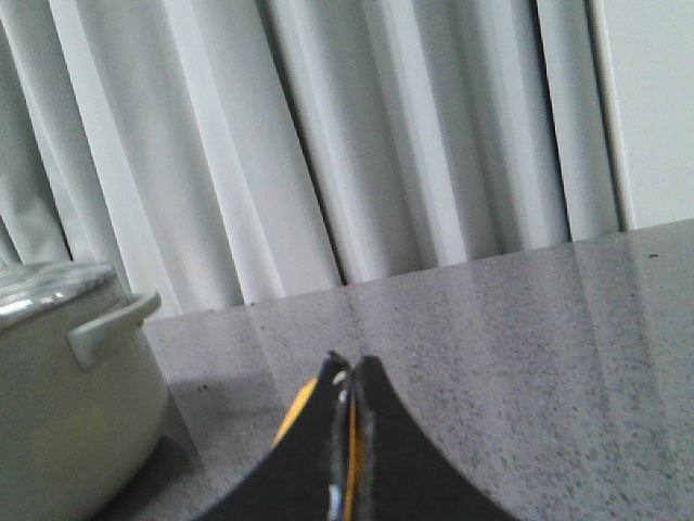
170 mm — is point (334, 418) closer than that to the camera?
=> yes
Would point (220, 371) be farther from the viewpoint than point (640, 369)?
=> yes
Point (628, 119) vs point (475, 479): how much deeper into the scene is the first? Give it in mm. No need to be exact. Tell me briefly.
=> by 312 mm
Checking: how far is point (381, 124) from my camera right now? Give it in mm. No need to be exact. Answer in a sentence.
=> I'd say 696 mm.
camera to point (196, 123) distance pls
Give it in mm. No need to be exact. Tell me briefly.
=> 705 mm from the camera.
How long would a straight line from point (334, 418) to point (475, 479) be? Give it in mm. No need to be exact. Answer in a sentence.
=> It's about 229 mm.
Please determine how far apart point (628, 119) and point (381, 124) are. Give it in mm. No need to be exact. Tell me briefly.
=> Roughly 288 mm.
